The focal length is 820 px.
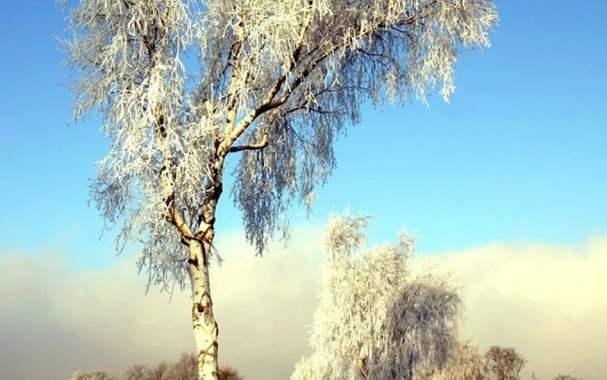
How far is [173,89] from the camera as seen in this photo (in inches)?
487

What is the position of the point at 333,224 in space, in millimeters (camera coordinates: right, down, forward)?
(1041, 1211, 29504)

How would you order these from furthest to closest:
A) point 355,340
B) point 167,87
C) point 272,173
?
point 355,340, point 272,173, point 167,87

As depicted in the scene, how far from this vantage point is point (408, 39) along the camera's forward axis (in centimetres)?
1366

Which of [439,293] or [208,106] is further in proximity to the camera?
[439,293]

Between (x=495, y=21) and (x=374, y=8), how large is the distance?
198cm

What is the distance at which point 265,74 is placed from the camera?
43.0ft

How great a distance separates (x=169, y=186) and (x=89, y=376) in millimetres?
71201

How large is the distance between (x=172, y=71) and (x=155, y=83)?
423 mm

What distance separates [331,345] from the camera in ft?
94.8

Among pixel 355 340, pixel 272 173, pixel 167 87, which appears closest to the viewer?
pixel 167 87

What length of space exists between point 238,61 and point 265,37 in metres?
0.70

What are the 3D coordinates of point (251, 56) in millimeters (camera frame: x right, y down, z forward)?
(-831, -2120, 12836)

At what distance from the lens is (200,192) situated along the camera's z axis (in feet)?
40.9

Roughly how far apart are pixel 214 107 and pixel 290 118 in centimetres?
164

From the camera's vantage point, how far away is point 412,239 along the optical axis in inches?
1179

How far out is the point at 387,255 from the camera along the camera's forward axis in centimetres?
2921

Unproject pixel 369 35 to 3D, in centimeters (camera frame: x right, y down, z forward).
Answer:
(110, -258, 1350)

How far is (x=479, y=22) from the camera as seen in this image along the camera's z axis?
13.3 m

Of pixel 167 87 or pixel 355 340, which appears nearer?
pixel 167 87

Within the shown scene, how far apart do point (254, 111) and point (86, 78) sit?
295 centimetres

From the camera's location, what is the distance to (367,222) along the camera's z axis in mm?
29787

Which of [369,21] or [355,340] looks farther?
[355,340]
